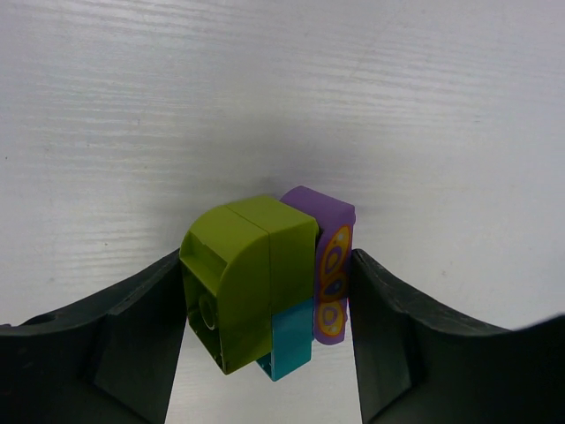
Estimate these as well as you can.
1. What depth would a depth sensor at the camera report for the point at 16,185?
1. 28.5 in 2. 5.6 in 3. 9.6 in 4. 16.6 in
2. 5.6 in
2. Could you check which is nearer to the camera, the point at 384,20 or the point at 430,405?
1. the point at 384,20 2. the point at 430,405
2. the point at 430,405
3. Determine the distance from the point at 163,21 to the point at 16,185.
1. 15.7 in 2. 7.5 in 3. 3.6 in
3. 3.6 in
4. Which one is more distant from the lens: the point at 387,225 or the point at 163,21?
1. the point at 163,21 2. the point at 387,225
2. the point at 387,225
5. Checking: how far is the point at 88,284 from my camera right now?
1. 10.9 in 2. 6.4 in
2. 6.4 in
